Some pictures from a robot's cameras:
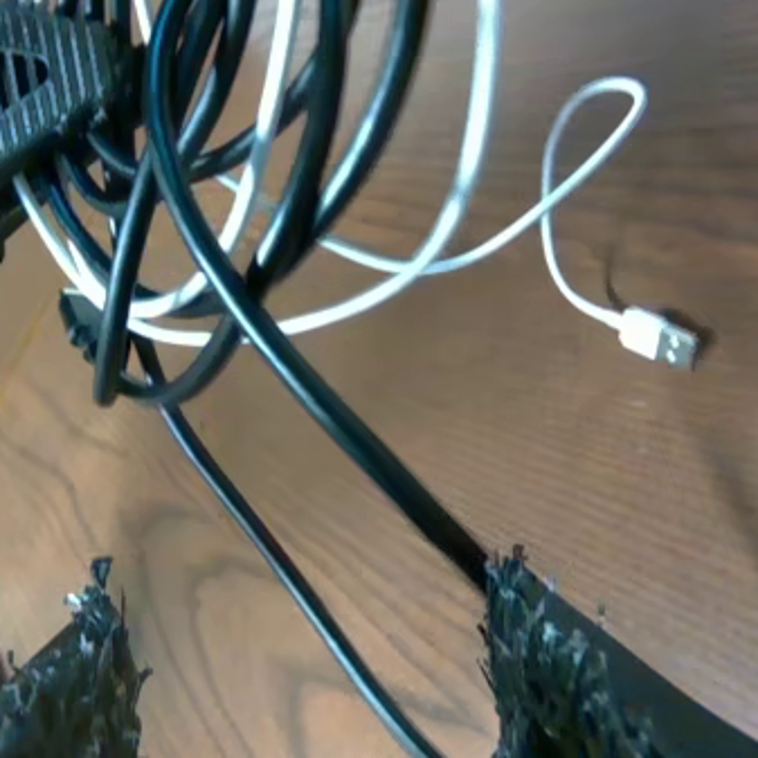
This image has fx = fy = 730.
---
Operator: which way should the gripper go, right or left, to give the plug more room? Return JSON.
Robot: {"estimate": "left"}
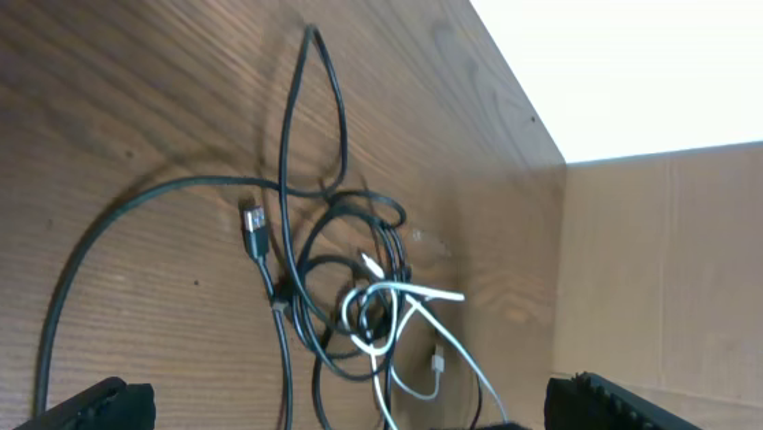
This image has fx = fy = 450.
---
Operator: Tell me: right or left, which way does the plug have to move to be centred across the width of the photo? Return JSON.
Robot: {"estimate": "right"}
